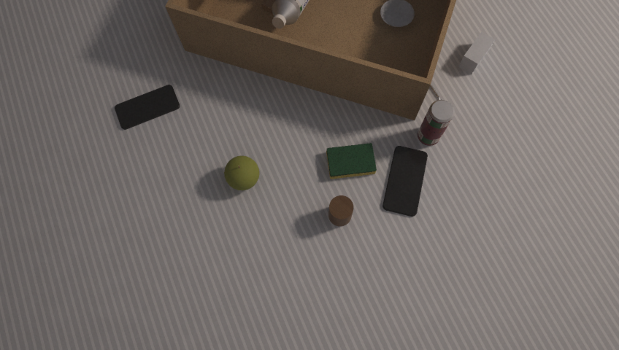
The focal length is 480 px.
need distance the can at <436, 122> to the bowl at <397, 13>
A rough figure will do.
385mm

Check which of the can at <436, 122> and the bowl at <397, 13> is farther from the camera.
the bowl

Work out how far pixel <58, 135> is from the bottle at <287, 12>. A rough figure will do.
618mm

